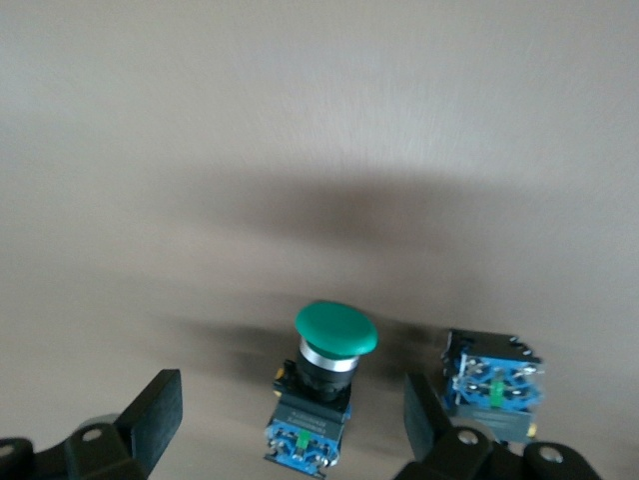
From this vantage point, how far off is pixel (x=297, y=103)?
18.0 centimeters
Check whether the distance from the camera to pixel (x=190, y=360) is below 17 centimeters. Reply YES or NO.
NO
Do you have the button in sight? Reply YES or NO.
YES
